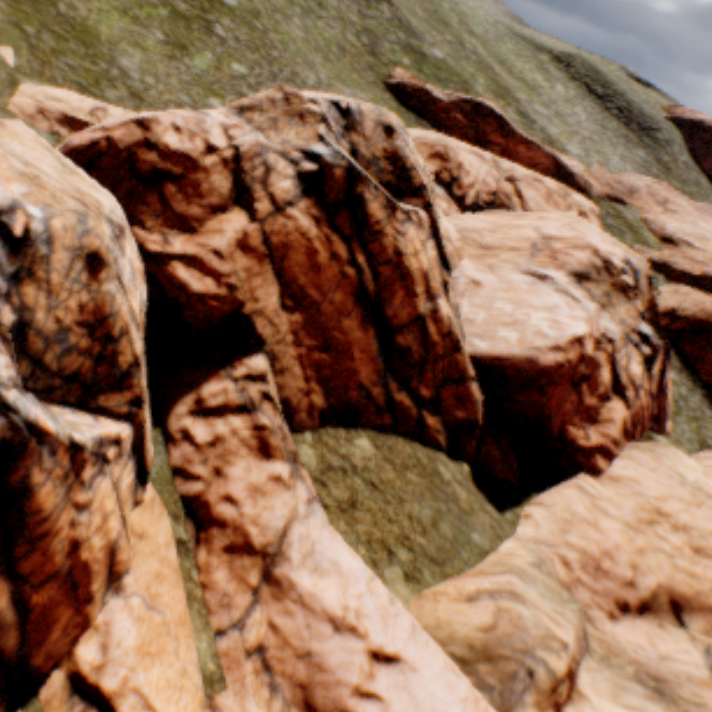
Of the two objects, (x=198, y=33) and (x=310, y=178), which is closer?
(x=310, y=178)

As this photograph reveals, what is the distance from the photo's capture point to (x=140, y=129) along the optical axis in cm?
2073

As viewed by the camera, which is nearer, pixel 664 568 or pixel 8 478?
pixel 8 478

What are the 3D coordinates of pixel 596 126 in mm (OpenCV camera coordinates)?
(22680, -22324, 72692)

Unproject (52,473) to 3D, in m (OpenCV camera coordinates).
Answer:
(-5.34, 2.01, 13.00)

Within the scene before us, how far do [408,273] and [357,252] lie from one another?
2.36 meters

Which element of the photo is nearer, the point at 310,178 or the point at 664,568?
the point at 310,178

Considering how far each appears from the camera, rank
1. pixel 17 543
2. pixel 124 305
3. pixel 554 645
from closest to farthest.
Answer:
pixel 17 543, pixel 124 305, pixel 554 645

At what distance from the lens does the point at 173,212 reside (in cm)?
2145

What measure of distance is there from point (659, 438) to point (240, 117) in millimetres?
23896

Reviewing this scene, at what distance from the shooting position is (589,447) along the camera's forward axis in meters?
31.2

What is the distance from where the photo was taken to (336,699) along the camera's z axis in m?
17.7

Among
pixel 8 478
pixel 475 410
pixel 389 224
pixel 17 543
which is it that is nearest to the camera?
pixel 8 478

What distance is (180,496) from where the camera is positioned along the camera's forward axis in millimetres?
19519

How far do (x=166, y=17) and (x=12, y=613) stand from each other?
100ft

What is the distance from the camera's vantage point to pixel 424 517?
81.0ft

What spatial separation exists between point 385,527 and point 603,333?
14.5m

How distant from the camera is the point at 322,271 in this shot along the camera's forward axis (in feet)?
77.8

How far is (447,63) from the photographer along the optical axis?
191 feet

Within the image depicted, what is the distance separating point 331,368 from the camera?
2437 centimetres

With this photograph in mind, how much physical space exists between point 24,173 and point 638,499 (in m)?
24.7

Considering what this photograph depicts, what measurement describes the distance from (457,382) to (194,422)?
11.0 meters

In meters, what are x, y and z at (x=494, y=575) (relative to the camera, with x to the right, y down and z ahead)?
(3.62, 5.83, 23.40)
